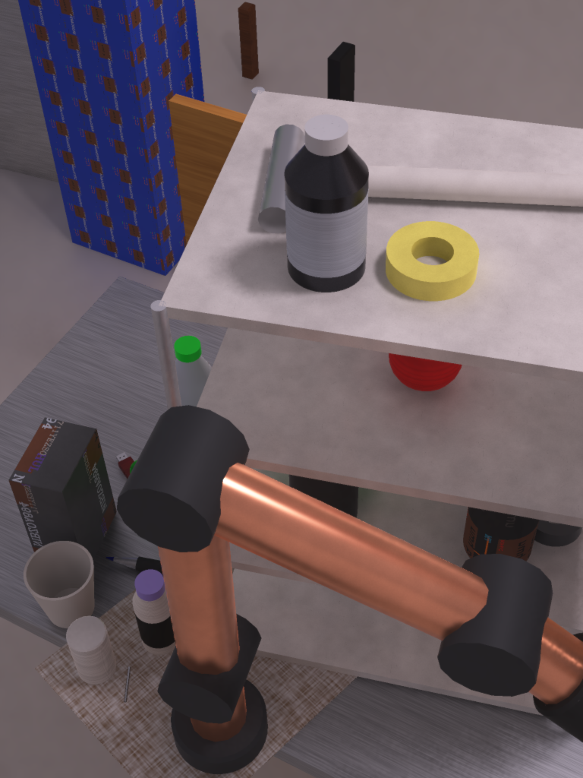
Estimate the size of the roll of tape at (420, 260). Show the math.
True size ≈ 6.8 cm
Endpoints: (386, 260), (477, 260)
Apparent size = 477 - 386 = 91 px
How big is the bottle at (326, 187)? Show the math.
True size ≈ 13.3 cm
Endpoints: (326, 115), (326, 292)
Apparent size = 292 - 115 = 177 px
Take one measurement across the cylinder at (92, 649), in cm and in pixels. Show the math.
True size ≈ 4.0 cm
Endpoints: (72, 656), (110, 644)
Apparent size = sqrt((110 - 72)^2 + (656 - 644)^2) = 40 px
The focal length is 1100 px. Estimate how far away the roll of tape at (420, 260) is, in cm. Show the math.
Distance = focal length * true size / apparent size = 1100 * 6.8 / 91 = 82.2 cm
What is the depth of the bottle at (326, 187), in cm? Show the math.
Distance = focal length * true size / apparent size = 1100 * 13.3 / 177 = 82.7 cm
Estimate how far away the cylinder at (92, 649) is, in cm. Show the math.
Distance = focal length * true size / apparent size = 1100 * 4.0 / 40 = 110.0 cm
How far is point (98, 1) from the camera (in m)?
2.245
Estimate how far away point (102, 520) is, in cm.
128.8
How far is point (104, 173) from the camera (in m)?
2.605
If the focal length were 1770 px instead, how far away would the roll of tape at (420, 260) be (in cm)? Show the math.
Distance = focal length * true size / apparent size = 1770 * 6.8 / 91 = 132.3 cm
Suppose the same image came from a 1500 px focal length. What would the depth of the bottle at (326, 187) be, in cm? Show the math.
Distance = focal length * true size / apparent size = 1500 * 13.3 / 177 = 112.7 cm
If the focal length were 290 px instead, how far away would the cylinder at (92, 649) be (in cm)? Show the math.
Distance = focal length * true size / apparent size = 290 * 4.0 / 40 = 29.0 cm
